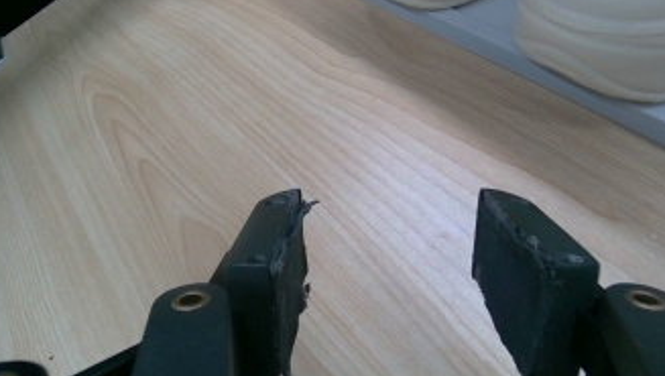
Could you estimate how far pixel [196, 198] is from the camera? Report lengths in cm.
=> 23.4
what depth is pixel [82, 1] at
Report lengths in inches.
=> 15.8
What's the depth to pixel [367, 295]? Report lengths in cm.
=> 17.6
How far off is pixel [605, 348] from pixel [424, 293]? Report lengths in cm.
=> 10.6
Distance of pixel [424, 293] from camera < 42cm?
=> yep
